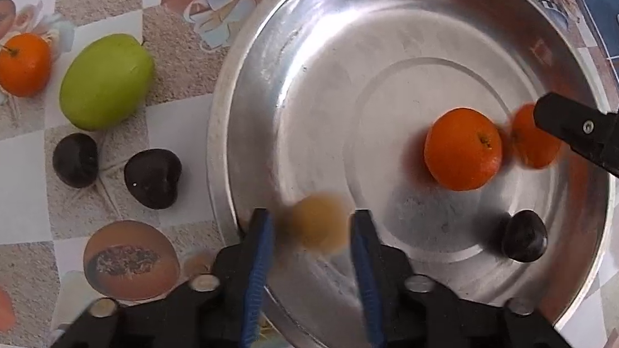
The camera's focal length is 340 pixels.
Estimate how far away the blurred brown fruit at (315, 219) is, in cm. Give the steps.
Real span ≈ 2.8 cm
Opposite edges: (312, 252), (318, 192)
Span in the image = √((318 - 312)² + (252 - 192)²) = 60 px
Distance from the camera = focal length · real span / span in the image = 340 · 2.8 / 60 = 15.9 cm
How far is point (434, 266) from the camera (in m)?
0.16
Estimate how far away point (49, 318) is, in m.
0.12
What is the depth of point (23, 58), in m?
0.13
